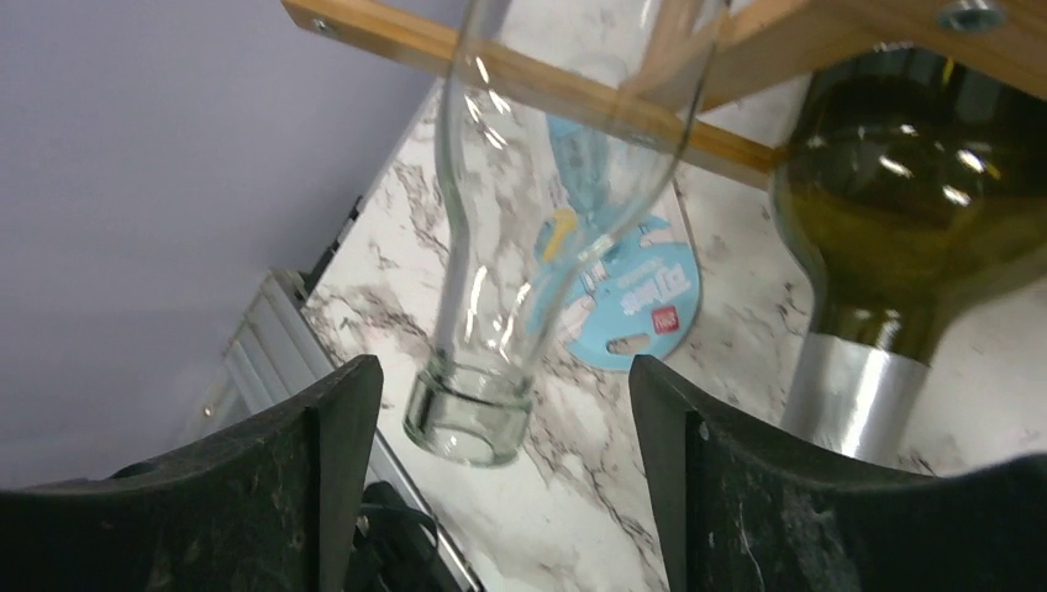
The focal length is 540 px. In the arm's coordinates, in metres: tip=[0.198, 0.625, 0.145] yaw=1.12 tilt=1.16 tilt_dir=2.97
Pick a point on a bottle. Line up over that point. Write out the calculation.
Bottle: at (910, 184)
Spot straight below the gripper: (507, 367)
Offset right in the image: about 0.098 m
Offset up in the image: about 0.038 m
Image right, in the arm's axes = (cos(yaw), sin(yaw)) = (cos(1.12), sin(1.12)) = (0.436, 0.900)
Image up, in the arm's axes = (-sin(yaw), cos(yaw)) = (-0.900, 0.436)
Move = offset right * image right + offset up * image up = 0.098 * (0.436, 0.900) + 0.038 * (-0.900, 0.436) = (0.009, 0.105) m
New position = tip + move = (0.198, 0.625) + (0.009, 0.105) = (0.207, 0.730) m
Distance to move = sqrt(0.009^2 + 0.105^2) = 0.105 m
Lined up to begin with (within 0.02 m)? 0.105 >= 0.02, so no
